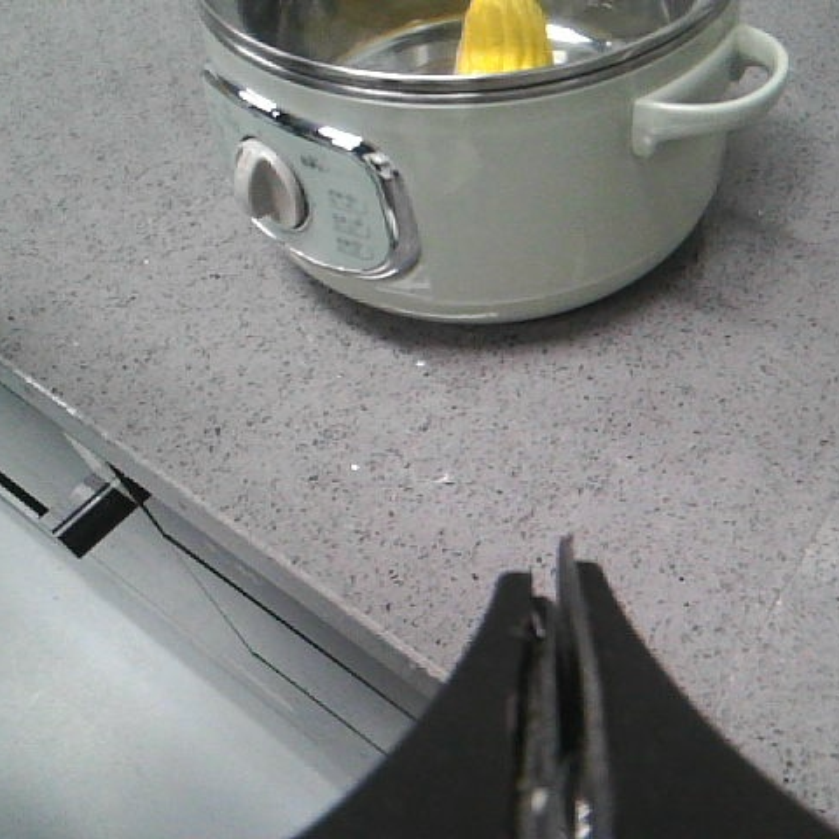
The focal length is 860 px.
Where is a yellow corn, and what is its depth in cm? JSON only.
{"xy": [504, 39], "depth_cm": 41.7}
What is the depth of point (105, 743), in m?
1.147
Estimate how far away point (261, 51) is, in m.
0.328
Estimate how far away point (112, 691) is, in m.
1.193
